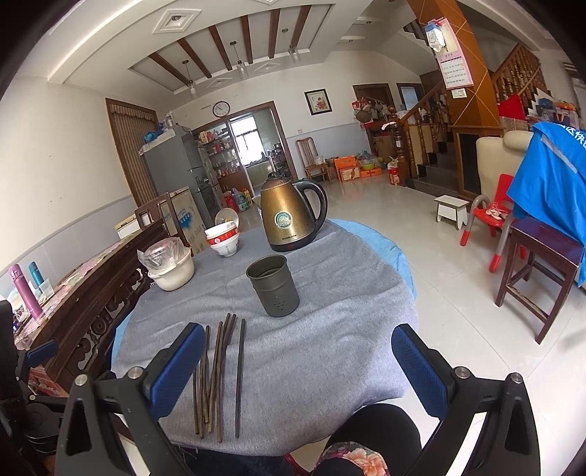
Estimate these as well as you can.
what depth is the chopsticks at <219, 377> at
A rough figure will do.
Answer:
around 32 cm
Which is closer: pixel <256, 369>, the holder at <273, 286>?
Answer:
pixel <256, 369>
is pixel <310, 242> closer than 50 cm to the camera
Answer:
no
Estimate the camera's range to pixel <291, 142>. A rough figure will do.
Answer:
around 423 cm
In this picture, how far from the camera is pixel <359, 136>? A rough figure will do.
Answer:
around 430 cm
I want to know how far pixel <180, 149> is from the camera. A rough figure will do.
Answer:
around 246 cm
